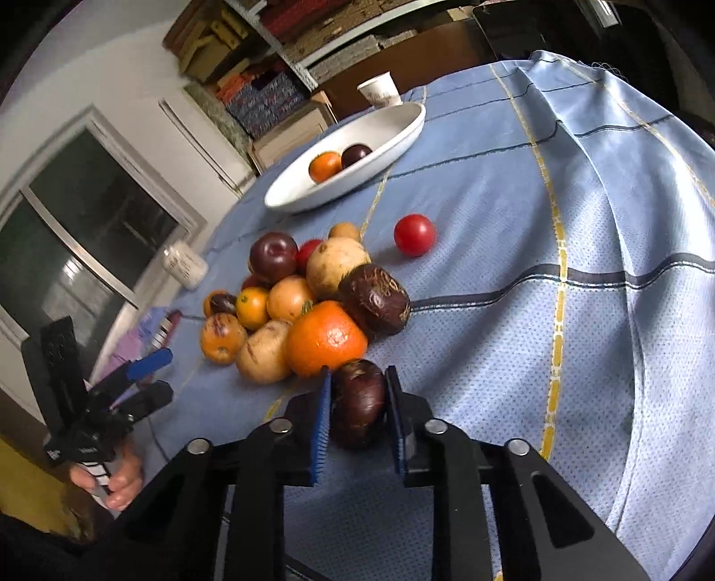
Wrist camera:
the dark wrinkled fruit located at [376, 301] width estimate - 4.1cm
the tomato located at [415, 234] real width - 2.7cm
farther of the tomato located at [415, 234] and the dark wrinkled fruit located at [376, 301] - the tomato
